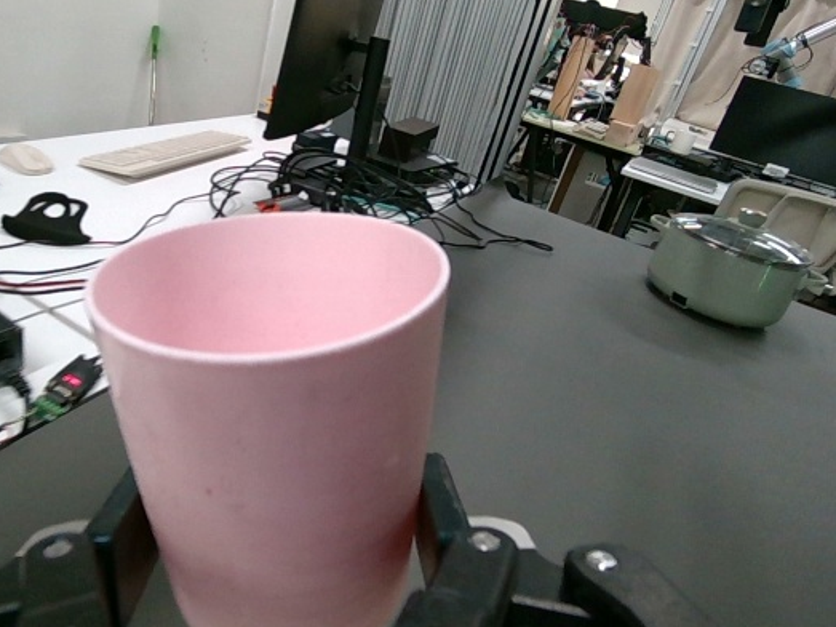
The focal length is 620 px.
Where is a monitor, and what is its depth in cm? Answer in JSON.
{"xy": [780, 125], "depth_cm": 241.9}
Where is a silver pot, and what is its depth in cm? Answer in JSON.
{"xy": [724, 269], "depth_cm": 107.2}
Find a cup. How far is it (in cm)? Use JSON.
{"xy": [266, 381], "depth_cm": 9.0}
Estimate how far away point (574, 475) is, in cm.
65.0
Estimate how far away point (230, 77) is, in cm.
257.1
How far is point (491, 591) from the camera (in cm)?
9.7
